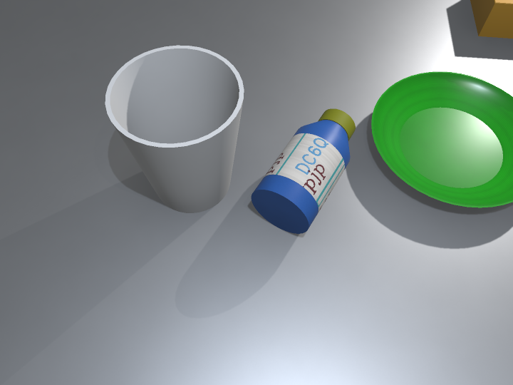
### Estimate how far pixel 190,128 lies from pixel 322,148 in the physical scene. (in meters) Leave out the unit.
0.109

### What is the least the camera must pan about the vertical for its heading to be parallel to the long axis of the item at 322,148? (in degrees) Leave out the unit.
31

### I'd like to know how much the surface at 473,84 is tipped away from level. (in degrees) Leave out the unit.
38

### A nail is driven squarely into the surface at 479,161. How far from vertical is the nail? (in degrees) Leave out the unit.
0

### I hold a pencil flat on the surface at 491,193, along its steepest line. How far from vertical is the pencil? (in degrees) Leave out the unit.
61

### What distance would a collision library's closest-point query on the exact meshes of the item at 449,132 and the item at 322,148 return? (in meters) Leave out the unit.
0.016

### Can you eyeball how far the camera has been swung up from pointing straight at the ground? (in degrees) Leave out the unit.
32

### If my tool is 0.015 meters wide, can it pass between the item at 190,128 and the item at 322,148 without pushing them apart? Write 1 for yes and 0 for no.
1

